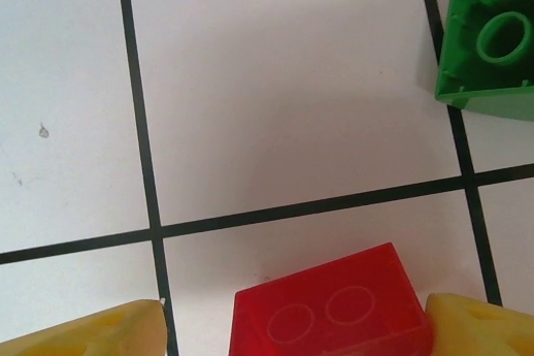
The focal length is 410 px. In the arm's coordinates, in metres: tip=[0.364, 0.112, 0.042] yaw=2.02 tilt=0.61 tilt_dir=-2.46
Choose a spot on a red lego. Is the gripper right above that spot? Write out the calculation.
Red lego: pixel (325, 329)
Going straight down, the gripper lands at: (292, 318)
Gap right in the picture ≈ 0.007 m
Gap up in the picture ≈ -0.001 m
Picture right, in the arm's axes = (cos(yaw), sin(yaw)) = (cos(2.02), sin(2.02)) = (-0.434, 0.901)
Picture up, in the arm's axes = (-sin(yaw), cos(yaw)) = (-0.901, -0.434)
Move = gap right × picture right + gap up × picture up = 0.007 × (-0.434, 0.901) + (-0.001) × (-0.901, -0.434) = (-0.002, 0.007) m
New position = tip + move = (0.364, 0.112) + (-0.002, 0.007) = (0.362, 0.119) m
Length of the move = √((-0.002)² + 0.007²) = 0.007 m
Lined up (within 0.02 m)? 0.007 < 0.02, so yes
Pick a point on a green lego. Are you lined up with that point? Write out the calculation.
Green lego: pixel (515, 45)
Going straight down, the gripper lands at: (292, 318)
Gap right in the picture ≈ 0.058 m
Gap up in the picture ≈ 0.068 m
Picture right, in the arm's axes = (cos(yaw), sin(yaw)) = (cos(2.02), sin(2.02)) = (-0.434, 0.901)
Picture up, in the arm's axes = (-sin(yaw), cos(yaw)) = (-0.901, -0.434)
Move = gap right × picture right + gap up × picture up = 0.058 × (-0.434, 0.901) + 0.068 × (-0.901, -0.434) = (-0.086, 0.023) m
New position = tip + move = (0.364, 0.112) + (-0.086, 0.023) = (0.278, 0.135) m
Length of the move = √((-0.086)² + 0.023²) = 0.089 m
Lined up (within 0.02 m)? 0.089 ≥ 0.02, so no
